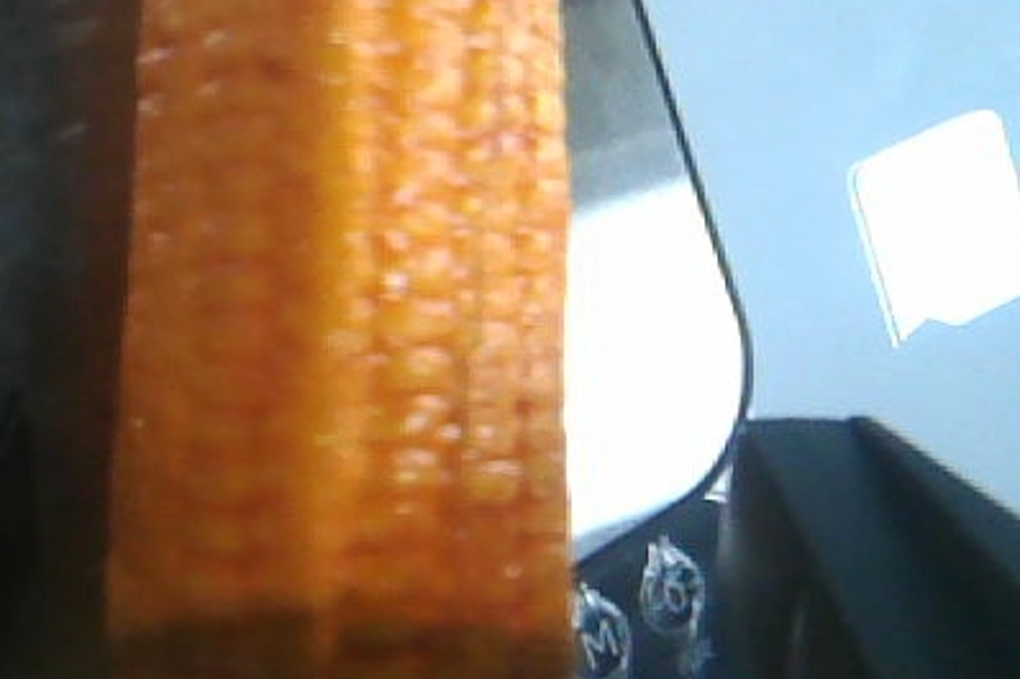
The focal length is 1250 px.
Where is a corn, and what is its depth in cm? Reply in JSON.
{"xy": [339, 541], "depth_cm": 10.1}
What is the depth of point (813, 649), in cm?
8.8
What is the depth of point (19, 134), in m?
0.135
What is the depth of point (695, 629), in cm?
18.8
